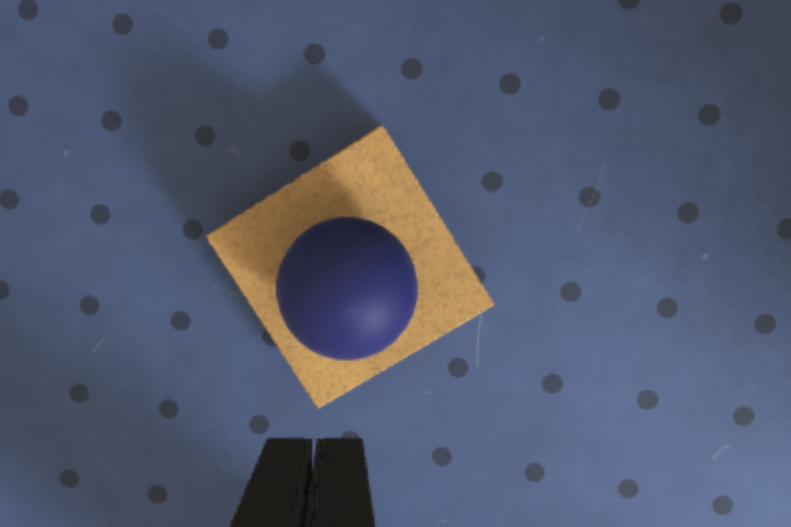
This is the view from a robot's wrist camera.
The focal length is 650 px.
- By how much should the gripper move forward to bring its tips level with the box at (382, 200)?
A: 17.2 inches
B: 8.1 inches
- B
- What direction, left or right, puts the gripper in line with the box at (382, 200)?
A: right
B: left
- A
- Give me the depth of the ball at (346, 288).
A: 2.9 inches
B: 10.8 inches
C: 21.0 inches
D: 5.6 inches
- B
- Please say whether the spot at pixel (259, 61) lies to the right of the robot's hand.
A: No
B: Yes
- A
